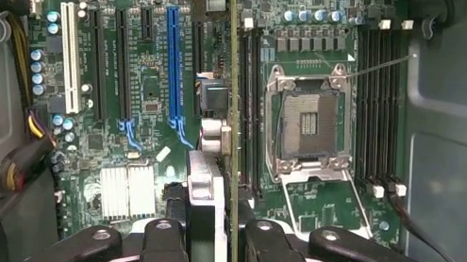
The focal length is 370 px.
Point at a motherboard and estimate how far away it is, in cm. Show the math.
Position in the image: (125, 55)
Edge pixels: (32, 79), (403, 87)
Size in the image = √((403 − 32)² + (87 − 79)²) = 371 px
True size ≈ 31.6 cm
Depth = focal length × true size ÷ size in the image = 370 × 31.6 ÷ 371 = 31.5 cm
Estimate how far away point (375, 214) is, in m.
0.337
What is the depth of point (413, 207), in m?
0.328
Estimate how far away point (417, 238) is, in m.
0.323
